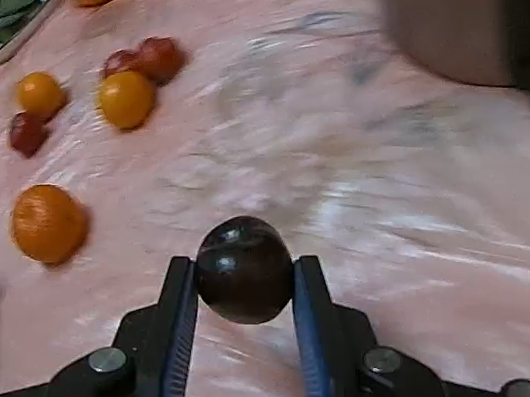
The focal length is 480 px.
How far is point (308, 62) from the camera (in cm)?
26.4
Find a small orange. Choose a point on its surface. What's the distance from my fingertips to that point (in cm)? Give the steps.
Where the fingertips would meet: pixel (246, 277), depth ~ 12.9 cm
Small orange: pixel (125, 97), depth ~ 29.9 cm
Ahead = object depth - fingertip depth = 29.9 - 12.9 = 17.0 cm
Right of the fingertips ~ -7.7 cm
Down from the fingertips ~ -6.8 cm
Total distance = sqrt(ahead**2 + right**2 + down**2) = sqrt(17.0**2 + (-7.7)**2 + (-6.8)**2) = 19.9 cm
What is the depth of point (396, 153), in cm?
19.9
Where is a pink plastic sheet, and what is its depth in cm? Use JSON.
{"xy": [502, 236], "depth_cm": 15.2}
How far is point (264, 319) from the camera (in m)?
0.12
